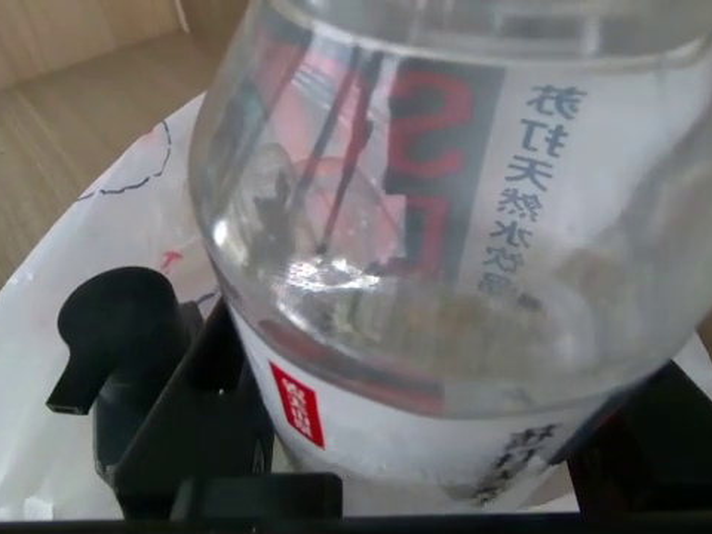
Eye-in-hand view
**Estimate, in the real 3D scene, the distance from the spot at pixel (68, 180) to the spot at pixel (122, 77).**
18.9cm.

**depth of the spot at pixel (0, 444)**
16.8cm.

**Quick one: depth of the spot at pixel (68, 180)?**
40.5cm.

